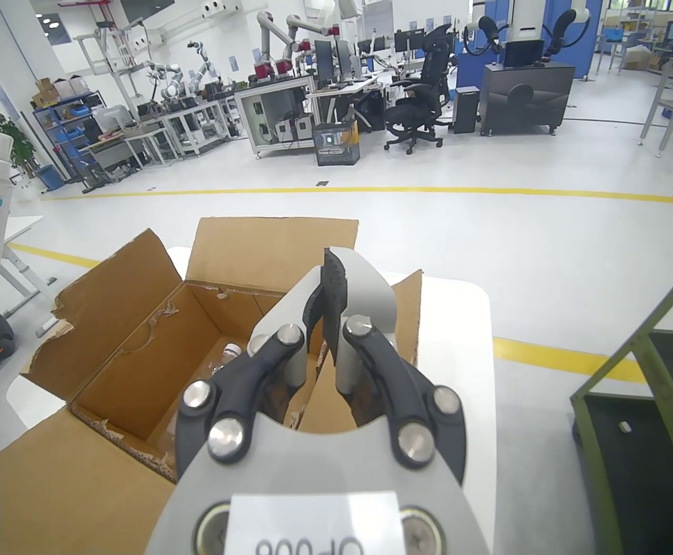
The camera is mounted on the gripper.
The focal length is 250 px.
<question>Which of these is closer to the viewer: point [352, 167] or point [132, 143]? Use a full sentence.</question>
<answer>Between point [352, 167] and point [132, 143], the lens is nearest to point [352, 167].</answer>
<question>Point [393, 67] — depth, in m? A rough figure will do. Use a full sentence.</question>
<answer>Measured from the camera, point [393, 67] is 4.5 m away.</answer>
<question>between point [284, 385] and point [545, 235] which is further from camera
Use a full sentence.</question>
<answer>When point [284, 385] and point [545, 235] are compared by camera distance, the farther is point [545, 235].</answer>
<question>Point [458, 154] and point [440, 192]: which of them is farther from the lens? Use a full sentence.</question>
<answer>Of point [458, 154] and point [440, 192], the more remote from the camera is point [458, 154].</answer>
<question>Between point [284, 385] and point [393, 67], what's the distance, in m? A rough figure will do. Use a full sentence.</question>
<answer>The 3D distance between point [284, 385] and point [393, 67] comes to 6.0 m.</answer>
